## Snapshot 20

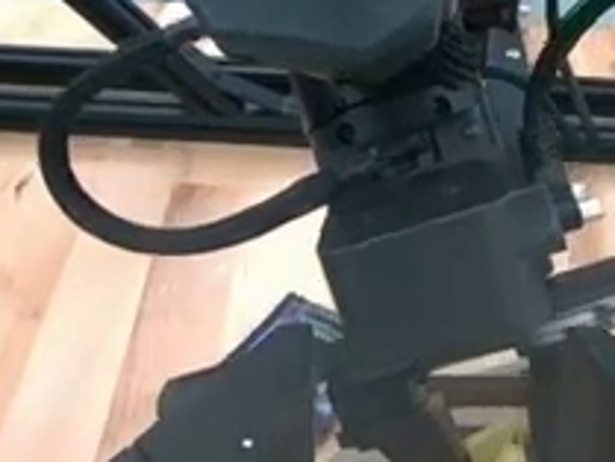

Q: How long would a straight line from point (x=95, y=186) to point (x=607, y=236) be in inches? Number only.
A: 12
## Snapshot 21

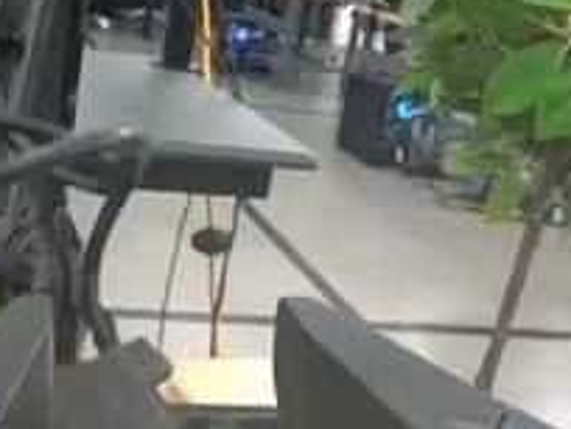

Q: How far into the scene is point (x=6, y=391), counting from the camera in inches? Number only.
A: 3
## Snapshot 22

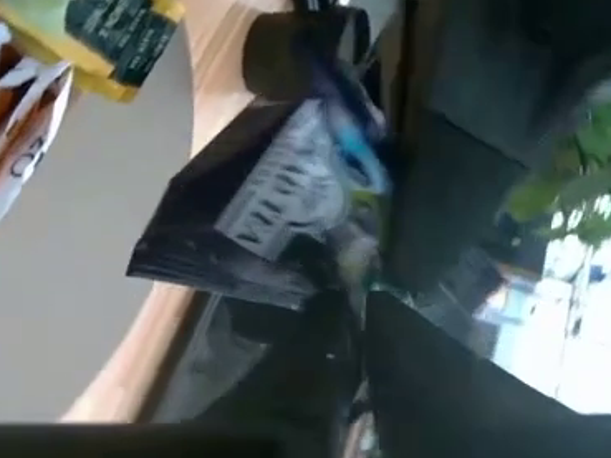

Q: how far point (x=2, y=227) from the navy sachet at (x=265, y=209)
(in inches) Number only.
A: 10
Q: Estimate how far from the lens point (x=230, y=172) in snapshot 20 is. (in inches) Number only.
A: 23
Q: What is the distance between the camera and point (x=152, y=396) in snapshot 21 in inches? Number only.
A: 11
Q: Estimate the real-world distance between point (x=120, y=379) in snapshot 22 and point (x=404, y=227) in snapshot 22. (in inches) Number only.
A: 16
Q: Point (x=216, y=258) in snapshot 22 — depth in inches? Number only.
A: 4
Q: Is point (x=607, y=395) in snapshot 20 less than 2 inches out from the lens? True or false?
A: false
